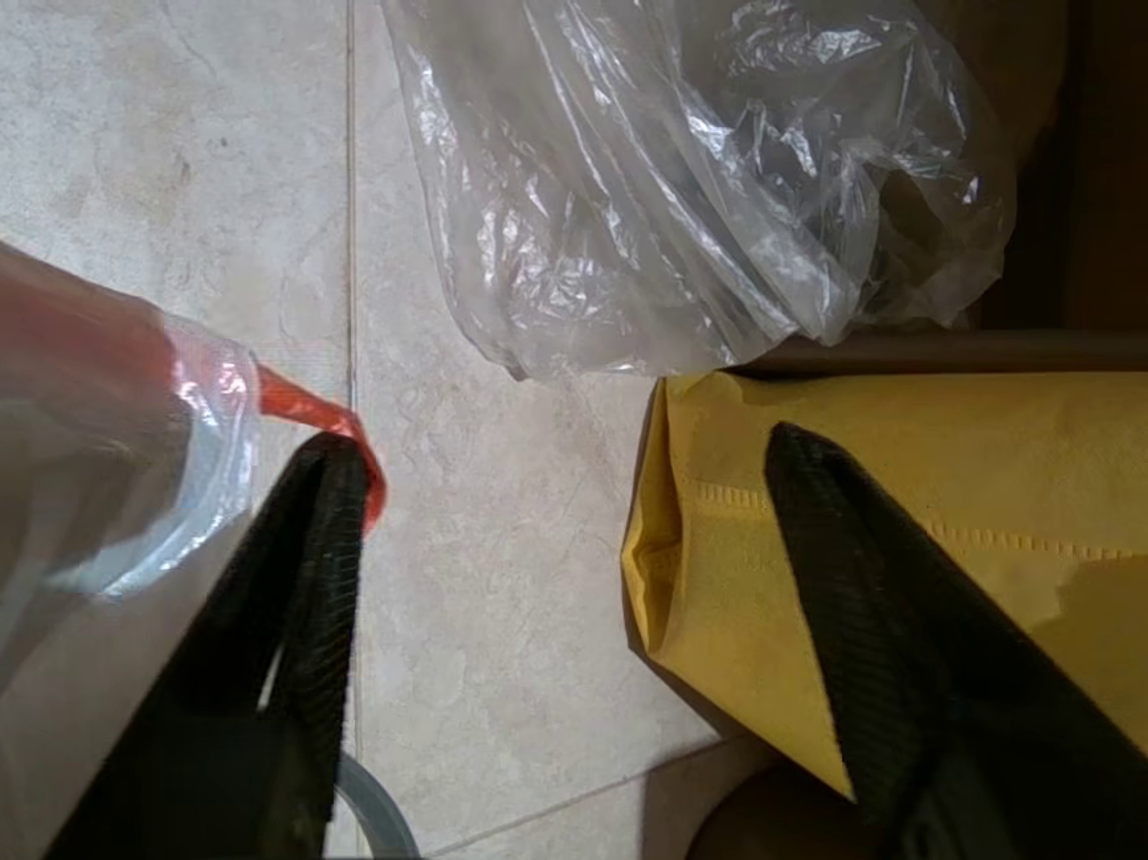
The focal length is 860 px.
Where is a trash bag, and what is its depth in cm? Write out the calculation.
Position in the image: (718, 167)
Opposite edges: (425, 188), (1013, 188)
Size in the image = 1013 - 425 = 588 px
Real size: about 24.9 cm
Depth = focal length * real size / size in the image = 860 * 24.9 / 588 = 36.4 cm
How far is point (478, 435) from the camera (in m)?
0.387
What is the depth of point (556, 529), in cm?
42.3
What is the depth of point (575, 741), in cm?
44.7
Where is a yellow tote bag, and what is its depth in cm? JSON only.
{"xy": [1130, 498], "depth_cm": 28.9}
